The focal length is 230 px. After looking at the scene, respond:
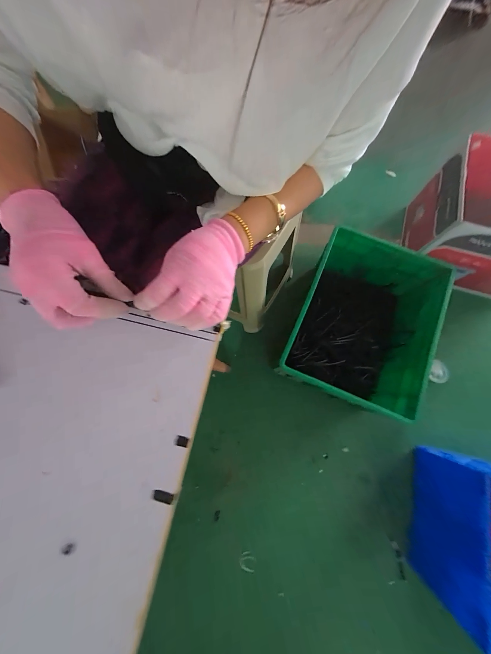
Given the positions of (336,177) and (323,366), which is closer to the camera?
(336,177)

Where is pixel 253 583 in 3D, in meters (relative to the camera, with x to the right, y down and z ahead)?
(0.032, 1.014, 0.892)

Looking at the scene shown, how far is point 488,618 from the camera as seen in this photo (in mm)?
542

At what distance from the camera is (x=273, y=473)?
3.298 ft

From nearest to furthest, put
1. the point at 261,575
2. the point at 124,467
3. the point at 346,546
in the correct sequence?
the point at 124,467 < the point at 346,546 < the point at 261,575

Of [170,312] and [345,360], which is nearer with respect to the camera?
[170,312]

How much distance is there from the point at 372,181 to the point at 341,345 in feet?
3.650

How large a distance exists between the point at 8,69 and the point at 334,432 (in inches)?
45.76

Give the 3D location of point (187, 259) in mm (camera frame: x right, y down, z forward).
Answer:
(-55, -63, 211)

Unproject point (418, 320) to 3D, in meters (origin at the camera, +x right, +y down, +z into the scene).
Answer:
(0.596, -0.021, 0.776)

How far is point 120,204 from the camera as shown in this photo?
0.397 metres

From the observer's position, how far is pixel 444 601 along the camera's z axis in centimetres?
62.3

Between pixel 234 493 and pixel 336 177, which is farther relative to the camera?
pixel 234 493

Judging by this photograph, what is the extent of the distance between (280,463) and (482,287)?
108.7 cm

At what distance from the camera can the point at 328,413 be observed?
0.952m

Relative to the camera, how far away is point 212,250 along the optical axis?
23.6cm

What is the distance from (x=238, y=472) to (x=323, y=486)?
0.381 m

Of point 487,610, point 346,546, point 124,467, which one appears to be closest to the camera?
point 124,467

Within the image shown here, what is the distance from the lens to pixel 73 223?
226mm

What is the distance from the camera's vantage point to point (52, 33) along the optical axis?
20.0cm

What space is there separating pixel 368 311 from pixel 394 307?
8.8 centimetres

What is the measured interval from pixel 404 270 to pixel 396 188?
0.694 m

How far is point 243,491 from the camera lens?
3.365ft
